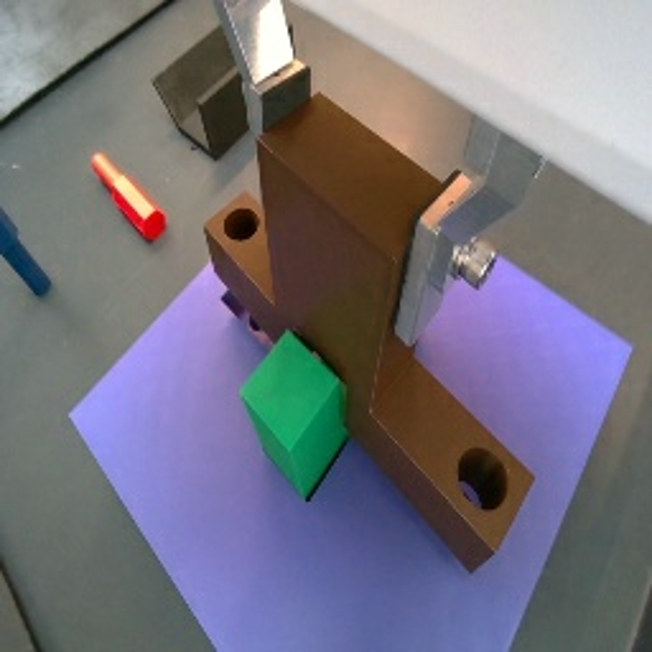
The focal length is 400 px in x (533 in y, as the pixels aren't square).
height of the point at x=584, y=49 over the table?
22.4 cm
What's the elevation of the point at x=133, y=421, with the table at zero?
5.4 cm
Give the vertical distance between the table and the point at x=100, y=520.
0.0 cm
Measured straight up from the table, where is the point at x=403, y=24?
21.8 cm
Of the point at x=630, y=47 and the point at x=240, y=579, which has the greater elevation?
the point at x=630, y=47
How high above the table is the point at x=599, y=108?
22.0 cm
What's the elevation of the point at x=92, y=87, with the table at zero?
0.0 cm
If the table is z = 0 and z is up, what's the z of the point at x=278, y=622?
5.4 cm
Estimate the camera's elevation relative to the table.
25.7 cm
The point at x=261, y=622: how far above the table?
5.4 cm
